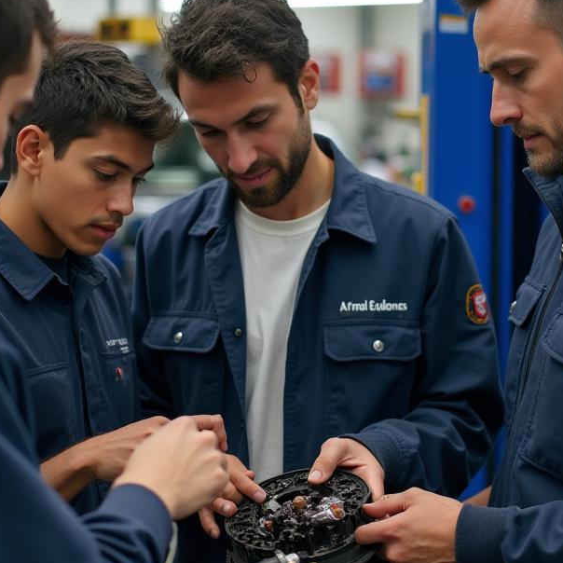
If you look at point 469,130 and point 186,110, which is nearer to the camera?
point 186,110

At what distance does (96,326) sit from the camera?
5.54 ft

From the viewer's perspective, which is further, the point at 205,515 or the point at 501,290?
the point at 501,290

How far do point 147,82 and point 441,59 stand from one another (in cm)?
96

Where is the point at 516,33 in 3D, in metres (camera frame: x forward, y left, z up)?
(1.41, -0.34, 0.36)

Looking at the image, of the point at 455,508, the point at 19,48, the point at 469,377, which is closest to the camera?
the point at 19,48

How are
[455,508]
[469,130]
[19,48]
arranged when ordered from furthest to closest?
[469,130] → [455,508] → [19,48]

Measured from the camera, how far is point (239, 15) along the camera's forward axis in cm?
171

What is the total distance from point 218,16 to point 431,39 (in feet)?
2.74

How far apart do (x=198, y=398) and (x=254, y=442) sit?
13 centimetres

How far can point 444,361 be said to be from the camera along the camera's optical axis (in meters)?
1.79

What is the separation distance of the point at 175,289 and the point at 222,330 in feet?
0.54

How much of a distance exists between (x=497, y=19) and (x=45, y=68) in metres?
0.74

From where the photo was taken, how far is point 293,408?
177 cm

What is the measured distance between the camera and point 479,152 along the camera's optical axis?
237 centimetres

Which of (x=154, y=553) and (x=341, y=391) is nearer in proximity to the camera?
(x=154, y=553)

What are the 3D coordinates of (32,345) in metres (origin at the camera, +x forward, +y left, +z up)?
(1.53, 0.39, -0.10)

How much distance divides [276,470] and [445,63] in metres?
1.12

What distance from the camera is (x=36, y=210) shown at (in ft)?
5.25

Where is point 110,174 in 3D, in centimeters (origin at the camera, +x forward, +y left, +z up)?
(159, 28, 17)

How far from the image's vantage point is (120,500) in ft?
3.18

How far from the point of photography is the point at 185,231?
1.93 m

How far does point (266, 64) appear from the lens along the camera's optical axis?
1712mm
